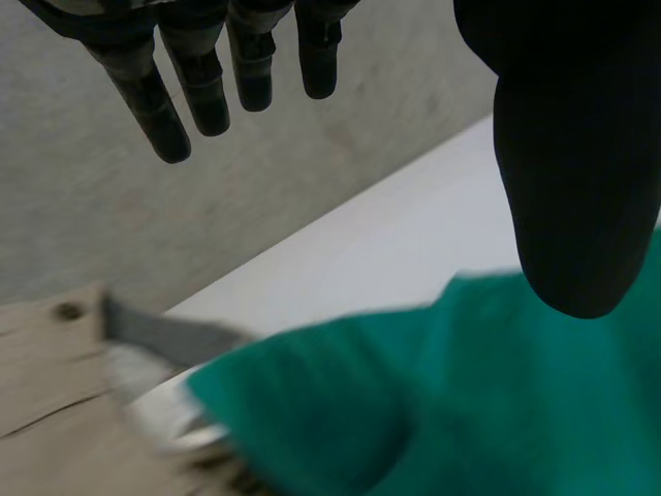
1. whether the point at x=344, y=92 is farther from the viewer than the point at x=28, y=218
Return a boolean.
true
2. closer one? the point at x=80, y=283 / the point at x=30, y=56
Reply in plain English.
The point at x=30, y=56, I think.
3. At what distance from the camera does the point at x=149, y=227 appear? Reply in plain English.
0.589 m.
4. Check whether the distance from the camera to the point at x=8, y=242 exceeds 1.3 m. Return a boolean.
false
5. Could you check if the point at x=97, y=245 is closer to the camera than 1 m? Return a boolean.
true
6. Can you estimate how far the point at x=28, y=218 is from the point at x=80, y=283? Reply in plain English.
About 0.108 m apart.
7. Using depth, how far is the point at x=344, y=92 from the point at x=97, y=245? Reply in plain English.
About 0.436 m.
